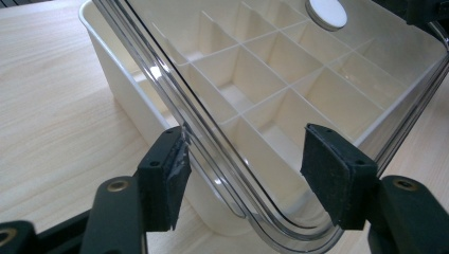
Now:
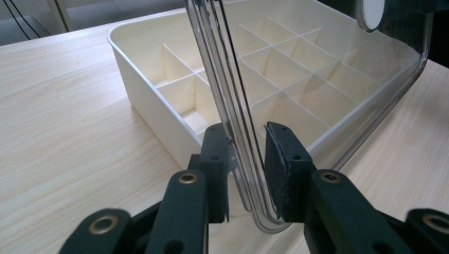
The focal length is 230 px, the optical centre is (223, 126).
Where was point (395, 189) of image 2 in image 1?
hidden
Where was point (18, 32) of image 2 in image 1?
out of view
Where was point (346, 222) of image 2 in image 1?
on the gripper
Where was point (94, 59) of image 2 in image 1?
[71, 38]
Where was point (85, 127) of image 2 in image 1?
[57, 123]
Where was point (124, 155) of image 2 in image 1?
[103, 158]
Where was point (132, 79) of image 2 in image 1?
[110, 68]
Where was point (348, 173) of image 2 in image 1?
hidden
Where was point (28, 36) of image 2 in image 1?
[4, 3]
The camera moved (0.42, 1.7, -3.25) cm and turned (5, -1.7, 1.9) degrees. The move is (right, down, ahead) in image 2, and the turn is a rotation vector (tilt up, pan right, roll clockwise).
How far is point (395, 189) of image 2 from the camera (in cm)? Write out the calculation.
Same point in image 1: hidden, so can't triangulate
Depth ≈ 22.8 cm
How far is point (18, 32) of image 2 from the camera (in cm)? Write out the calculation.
Same point in image 1: out of view, so can't triangulate
Depth ≈ 119.3 cm
